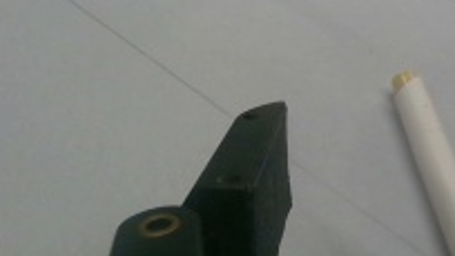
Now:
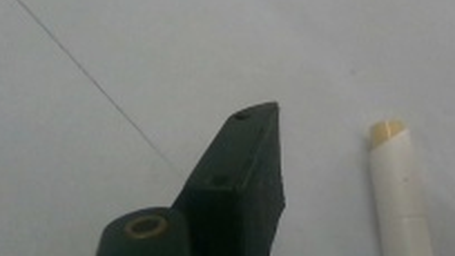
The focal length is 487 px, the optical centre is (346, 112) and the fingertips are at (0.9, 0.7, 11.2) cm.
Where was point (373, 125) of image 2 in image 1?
[393, 78]
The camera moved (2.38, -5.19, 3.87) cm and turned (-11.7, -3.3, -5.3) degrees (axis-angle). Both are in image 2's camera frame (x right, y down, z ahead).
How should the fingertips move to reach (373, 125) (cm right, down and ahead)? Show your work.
Same point in image 1: (393, 78)
Lens distortion: small
Corrected for the turn = (393, 78) rotated by (11.7, 3.3, 5.3) degrees = (432, -19)
Shift in y = -19 - 125 = -144 px
Pixels from centre = -19 - 112 = -131 px
Depth = (focal length * move down - pixels from centre * move ahead) / shift = (487 * (-5.19) - (-131) * 3.87) / (-144) = (-2527.53 - (-506.97)) / (-144) = -2020.56 / (-144) = 14.0 cm
Right of the camera = (x - centre x) * depth / focal length = (373 - 346) * 14.0 / 487 = 0.8 cm
Down from the camera = (y - centre y) * depth / focal length = (125 - 112) * 14.0 / 487 = 0.4 cm
From the fingertips = (right, down, depth) - fingertips = (0.8, 0.4, 14.0) - (0.9, 0.7, 11.2) = (-0.1, -0.3, 2.8) cm
Between the fingers? no
